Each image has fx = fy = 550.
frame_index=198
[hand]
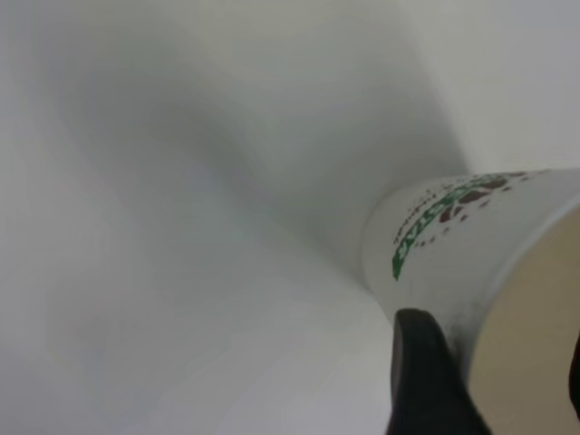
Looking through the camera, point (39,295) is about 0.217m away.
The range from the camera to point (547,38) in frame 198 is 0.235m.
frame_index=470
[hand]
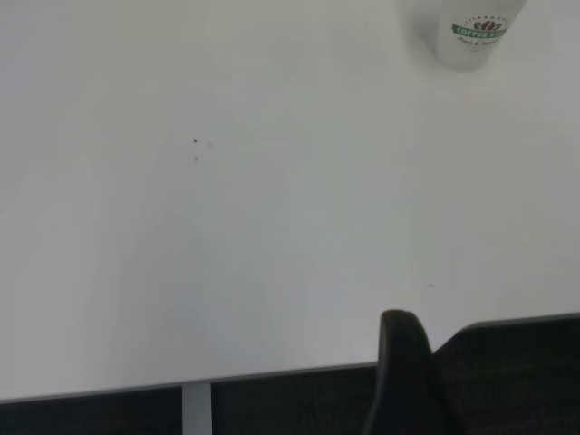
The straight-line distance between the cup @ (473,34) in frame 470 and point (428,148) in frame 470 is 0.118m.
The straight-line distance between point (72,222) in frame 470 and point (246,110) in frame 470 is 0.204m.
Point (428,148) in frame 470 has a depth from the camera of 0.564m.
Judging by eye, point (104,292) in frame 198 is 0.221m from the camera.
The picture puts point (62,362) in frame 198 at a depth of 0.223m.
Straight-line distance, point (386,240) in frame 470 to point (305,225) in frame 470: 0.077m.
